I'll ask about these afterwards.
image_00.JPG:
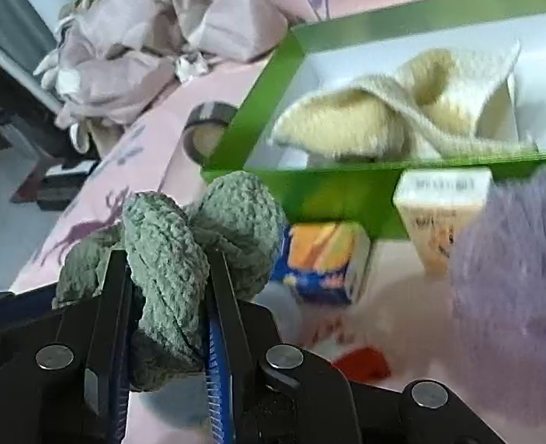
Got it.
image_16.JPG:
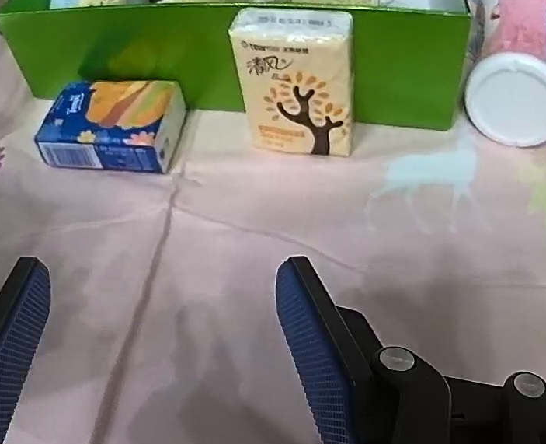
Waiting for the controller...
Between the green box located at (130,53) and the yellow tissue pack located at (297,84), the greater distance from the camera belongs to the green box.
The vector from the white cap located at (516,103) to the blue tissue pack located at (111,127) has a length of 21 cm.
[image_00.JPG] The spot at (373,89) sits 25 cm from the camera.
